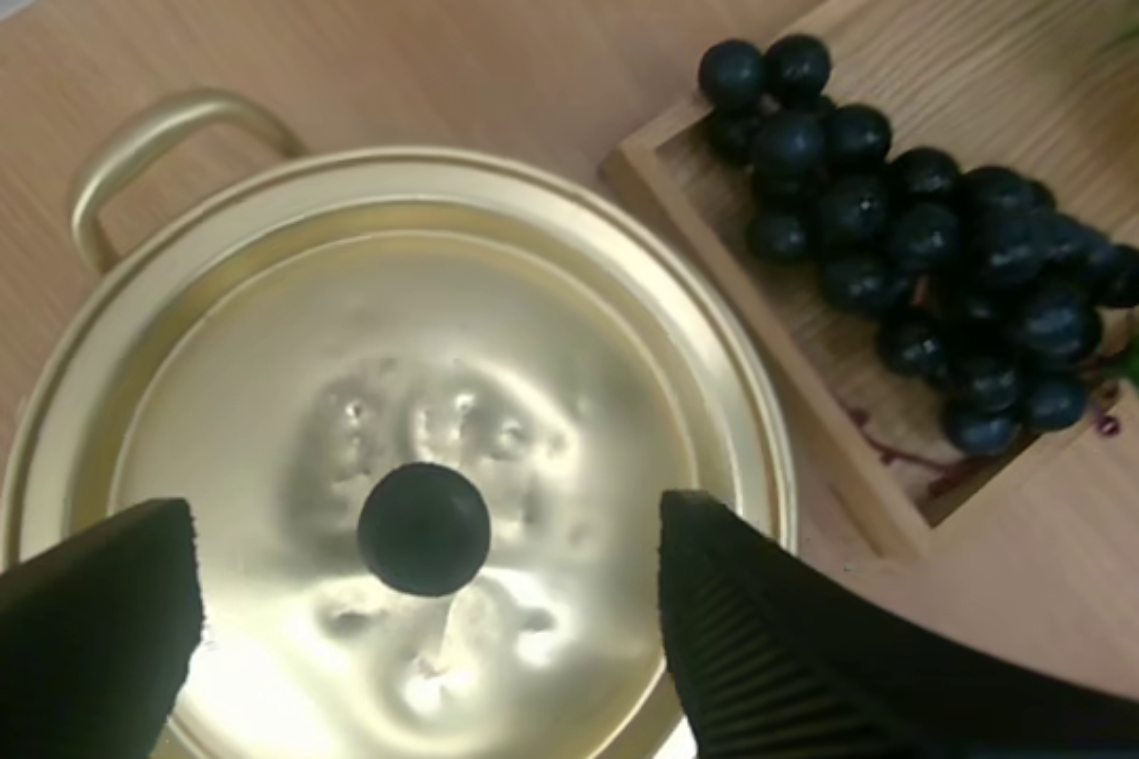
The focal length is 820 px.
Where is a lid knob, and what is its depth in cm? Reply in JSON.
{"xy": [425, 530], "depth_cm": 15.3}
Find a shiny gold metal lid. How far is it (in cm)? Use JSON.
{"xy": [359, 315], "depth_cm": 18.5}
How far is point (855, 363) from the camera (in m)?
0.270
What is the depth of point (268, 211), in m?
0.178
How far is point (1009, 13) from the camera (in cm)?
29.4
